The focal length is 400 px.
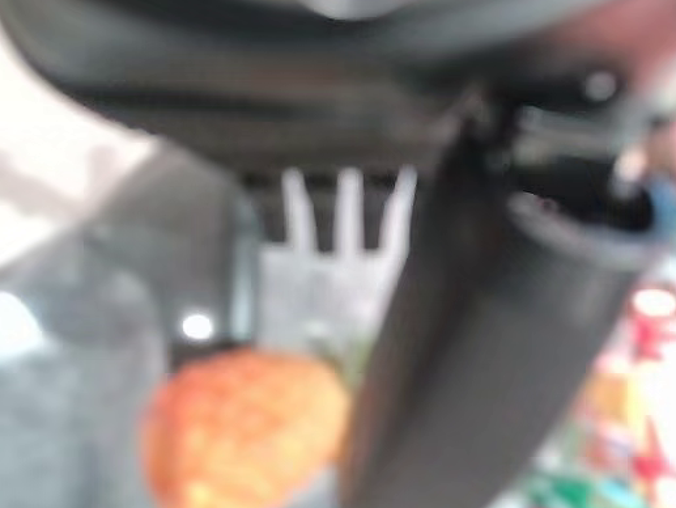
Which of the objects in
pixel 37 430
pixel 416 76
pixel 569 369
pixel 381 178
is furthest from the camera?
pixel 37 430

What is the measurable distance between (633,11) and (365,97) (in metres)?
0.032

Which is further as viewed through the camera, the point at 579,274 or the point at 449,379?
the point at 449,379

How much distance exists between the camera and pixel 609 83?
0.054m

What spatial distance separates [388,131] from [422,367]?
2.12 inches

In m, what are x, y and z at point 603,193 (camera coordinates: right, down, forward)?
(0.050, -0.011, 0.074)

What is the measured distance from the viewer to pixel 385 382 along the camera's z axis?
0.106 meters

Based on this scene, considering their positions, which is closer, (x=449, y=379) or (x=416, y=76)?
(x=416, y=76)

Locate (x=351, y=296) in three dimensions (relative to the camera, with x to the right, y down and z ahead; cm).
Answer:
(1.4, 4.5, 41.2)

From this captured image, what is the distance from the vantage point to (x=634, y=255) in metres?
0.064

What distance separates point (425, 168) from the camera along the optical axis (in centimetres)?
8.5

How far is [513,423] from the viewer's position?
87 millimetres

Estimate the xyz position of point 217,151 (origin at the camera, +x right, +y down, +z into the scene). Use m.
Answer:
(-0.024, -0.020, 0.081)

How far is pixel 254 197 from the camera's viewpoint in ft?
0.426

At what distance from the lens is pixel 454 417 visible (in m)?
0.092

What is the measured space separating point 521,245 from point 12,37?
0.256 ft

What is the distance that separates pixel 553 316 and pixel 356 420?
0.077 m

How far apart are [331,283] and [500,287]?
1.067ft

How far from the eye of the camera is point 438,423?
0.313 feet

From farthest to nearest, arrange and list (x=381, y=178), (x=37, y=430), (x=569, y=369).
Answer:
(x=37, y=430)
(x=381, y=178)
(x=569, y=369)

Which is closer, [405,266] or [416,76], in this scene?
[416,76]

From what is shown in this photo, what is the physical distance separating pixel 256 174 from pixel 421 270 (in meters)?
0.053

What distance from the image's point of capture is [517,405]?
0.275 ft
